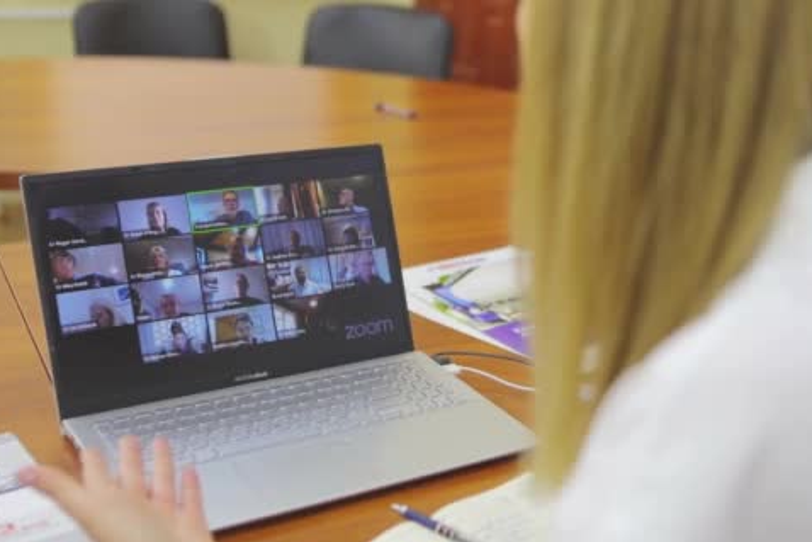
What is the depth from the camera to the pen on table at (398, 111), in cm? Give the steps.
Edge pixels: (374, 106), (417, 116)
Actual span across the line of sight ≈ 9.8 cm
Span in pixels = sqrt((417 - 374)^2 + (116 - 106)^2) = 44 px
Focal length ≈ 1160 px
Depth = focal length * actual span / span in pixels = 1160 * 9.8 / 44 = 258.4 cm
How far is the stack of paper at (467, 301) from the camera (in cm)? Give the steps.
Edge pixels: (407, 301), (523, 301)
Actual span across the line of sight ≈ 15.9 cm
Span in pixels = 523 - 407 = 116 px
Depth = focal length * actual span / span in pixels = 1160 * 15.9 / 116 = 159.0 cm
